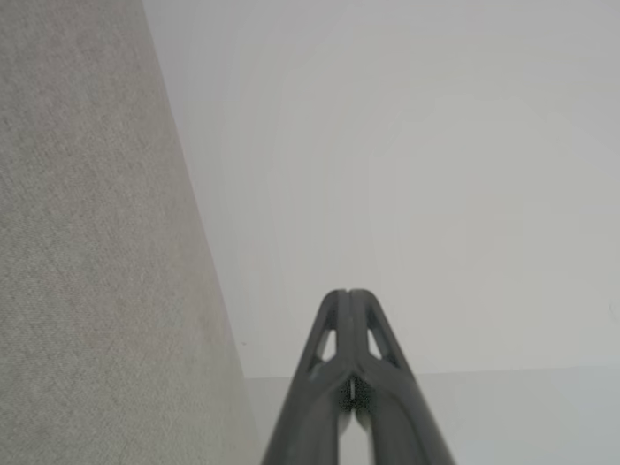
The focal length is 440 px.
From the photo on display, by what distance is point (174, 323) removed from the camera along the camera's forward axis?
34.6 centimetres

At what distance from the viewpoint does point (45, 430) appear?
0.20 meters

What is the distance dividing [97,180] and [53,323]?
84mm

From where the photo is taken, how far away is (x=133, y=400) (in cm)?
27.8

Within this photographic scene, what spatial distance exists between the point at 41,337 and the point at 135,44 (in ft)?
0.72

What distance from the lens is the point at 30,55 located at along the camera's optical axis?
206 mm

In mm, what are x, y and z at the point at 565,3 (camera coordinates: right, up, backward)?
(263, 238, -417)

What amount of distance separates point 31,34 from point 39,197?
3.02 inches

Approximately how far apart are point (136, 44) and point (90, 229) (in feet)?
0.51

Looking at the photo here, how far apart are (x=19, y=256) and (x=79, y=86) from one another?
0.339 feet

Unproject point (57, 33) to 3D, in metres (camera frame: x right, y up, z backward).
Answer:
(-0.129, 0.103, -0.228)

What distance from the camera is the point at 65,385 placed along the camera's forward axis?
0.22m

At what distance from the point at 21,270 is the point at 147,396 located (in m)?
0.14

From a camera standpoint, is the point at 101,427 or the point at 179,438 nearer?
the point at 101,427

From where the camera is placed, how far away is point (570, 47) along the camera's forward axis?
1.427 ft

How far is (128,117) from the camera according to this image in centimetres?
29.9

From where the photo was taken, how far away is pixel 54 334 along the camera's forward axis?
0.693ft

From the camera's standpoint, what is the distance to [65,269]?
8.74 inches

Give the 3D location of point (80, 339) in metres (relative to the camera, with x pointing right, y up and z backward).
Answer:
(-0.118, -0.055, -0.230)
